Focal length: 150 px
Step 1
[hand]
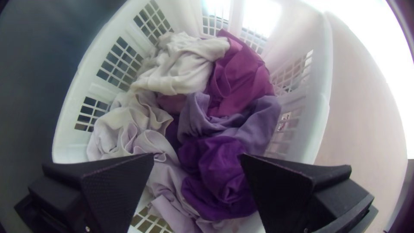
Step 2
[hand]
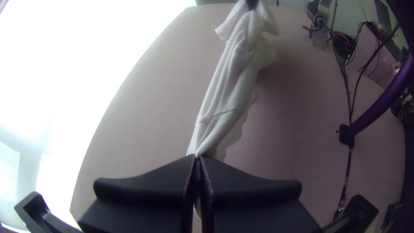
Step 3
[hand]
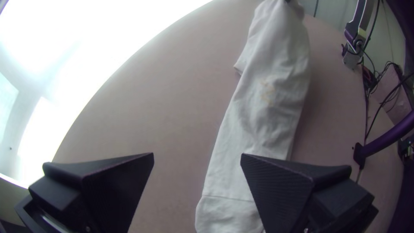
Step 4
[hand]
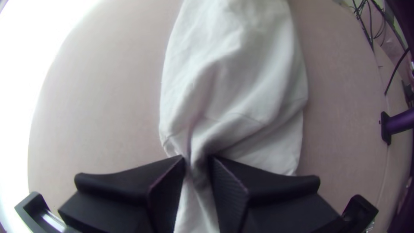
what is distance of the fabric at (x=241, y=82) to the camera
Looks like 10.5 centimetres.
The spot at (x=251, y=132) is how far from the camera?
Depth: 10.3 centimetres.
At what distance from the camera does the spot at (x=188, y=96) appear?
Estimated at 10.4 centimetres.
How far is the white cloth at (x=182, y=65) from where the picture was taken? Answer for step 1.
23.2 centimetres from the camera.
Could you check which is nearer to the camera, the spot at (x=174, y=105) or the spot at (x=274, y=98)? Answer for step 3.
the spot at (x=274, y=98)
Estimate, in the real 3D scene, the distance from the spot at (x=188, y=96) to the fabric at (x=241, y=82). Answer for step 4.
I get 4.1 centimetres.
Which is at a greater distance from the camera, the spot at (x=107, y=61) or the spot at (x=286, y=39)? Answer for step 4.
It would be the spot at (x=107, y=61).
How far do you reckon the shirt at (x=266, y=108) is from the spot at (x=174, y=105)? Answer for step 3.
~19.5 centimetres
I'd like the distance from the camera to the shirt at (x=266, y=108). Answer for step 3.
The shirt at (x=266, y=108) sits about 21.4 centimetres away.
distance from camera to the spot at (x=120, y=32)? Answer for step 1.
24.7 centimetres.
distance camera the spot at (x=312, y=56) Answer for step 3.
It's about 31.3 centimetres away.
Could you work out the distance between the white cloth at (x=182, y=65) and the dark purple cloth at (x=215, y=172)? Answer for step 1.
My estimate is 17.2 centimetres.
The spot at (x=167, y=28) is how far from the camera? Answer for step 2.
It's about 61.0 centimetres away.
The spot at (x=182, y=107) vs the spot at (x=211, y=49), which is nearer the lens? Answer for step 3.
Closer: the spot at (x=182, y=107)
